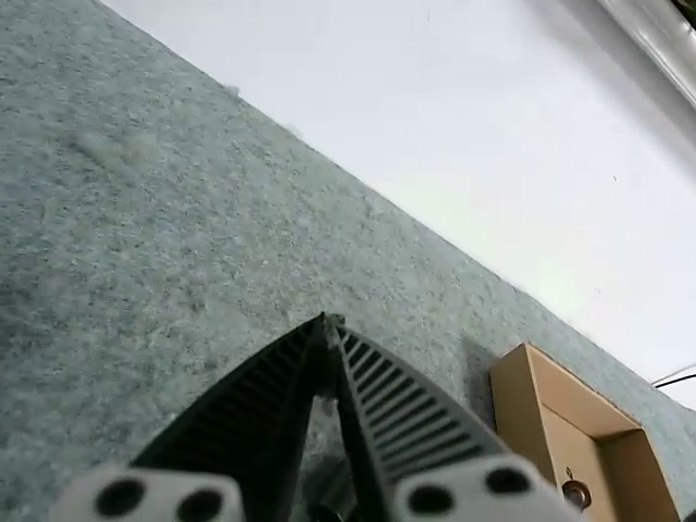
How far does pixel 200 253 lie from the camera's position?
0.282m

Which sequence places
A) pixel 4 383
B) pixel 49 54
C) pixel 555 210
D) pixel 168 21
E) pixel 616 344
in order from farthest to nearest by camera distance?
pixel 616 344 → pixel 555 210 → pixel 168 21 → pixel 49 54 → pixel 4 383

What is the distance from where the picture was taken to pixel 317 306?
12.51 inches

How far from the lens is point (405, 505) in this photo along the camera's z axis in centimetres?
7.1

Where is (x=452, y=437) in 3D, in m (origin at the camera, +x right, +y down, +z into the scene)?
(0.019, 0.031, 0.087)

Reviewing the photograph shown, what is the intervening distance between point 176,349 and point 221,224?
0.328ft

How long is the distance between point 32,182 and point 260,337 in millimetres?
137

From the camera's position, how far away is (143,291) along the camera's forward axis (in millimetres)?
242

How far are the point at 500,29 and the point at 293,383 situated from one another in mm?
377

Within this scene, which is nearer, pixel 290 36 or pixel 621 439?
pixel 290 36

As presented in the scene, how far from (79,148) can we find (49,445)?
0.168 metres

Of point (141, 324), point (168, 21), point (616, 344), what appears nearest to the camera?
point (141, 324)

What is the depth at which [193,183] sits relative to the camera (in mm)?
316

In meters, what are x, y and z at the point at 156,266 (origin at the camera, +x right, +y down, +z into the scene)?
(-0.100, 0.003, 0.256)

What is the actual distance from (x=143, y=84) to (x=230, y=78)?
8.8 centimetres

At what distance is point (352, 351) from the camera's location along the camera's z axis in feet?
0.397

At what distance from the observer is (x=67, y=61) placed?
31.2cm

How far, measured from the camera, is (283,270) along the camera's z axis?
1.047 ft

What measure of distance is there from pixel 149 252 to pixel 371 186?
0.869ft

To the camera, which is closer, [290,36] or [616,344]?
[290,36]

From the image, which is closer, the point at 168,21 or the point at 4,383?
the point at 4,383

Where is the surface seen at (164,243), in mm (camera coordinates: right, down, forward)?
(-100, -10, 271)

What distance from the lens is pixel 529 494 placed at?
71 mm
